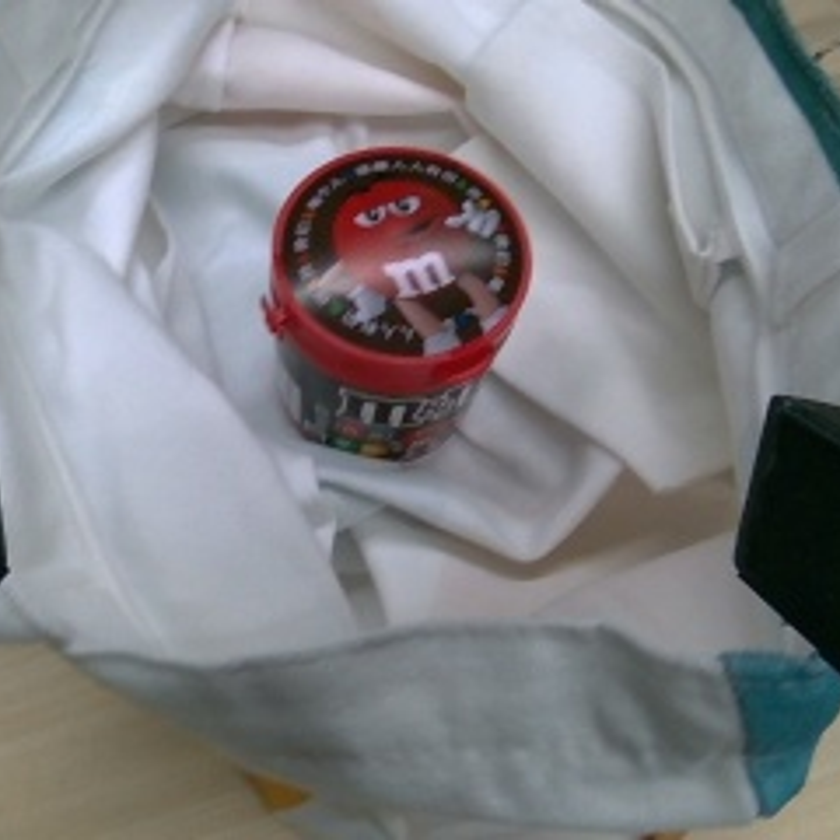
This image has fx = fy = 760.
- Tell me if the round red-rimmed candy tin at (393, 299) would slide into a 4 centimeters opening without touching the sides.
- No
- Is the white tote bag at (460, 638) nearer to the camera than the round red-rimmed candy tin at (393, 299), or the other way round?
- The white tote bag is the nearer one.
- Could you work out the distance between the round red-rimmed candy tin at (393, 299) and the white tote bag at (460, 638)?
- My estimate is 8.4 centimeters.
